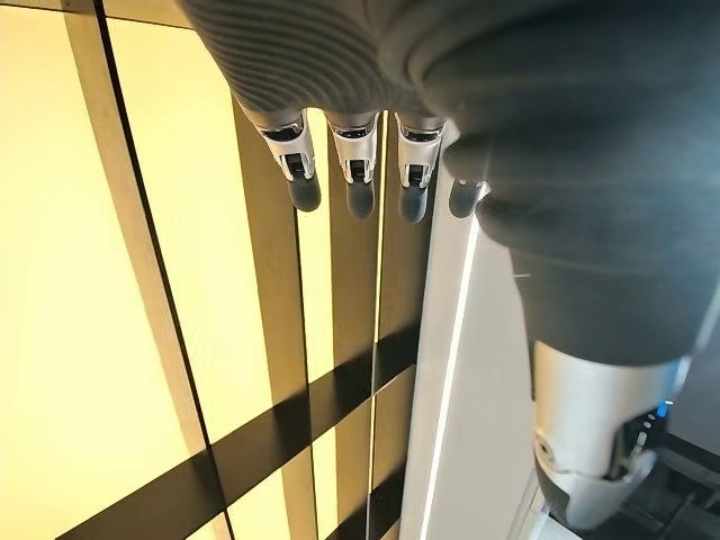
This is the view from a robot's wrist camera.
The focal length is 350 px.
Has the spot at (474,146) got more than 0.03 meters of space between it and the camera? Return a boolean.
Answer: True
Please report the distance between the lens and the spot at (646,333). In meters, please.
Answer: Approximately 0.060 meters
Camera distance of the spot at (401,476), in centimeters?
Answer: Approximately 115.7 centimeters
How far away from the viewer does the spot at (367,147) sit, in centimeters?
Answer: Approximately 15.6 centimeters
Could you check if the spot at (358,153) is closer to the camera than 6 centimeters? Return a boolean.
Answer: False
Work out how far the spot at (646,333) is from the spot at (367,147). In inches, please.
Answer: Approximately 5.0 inches
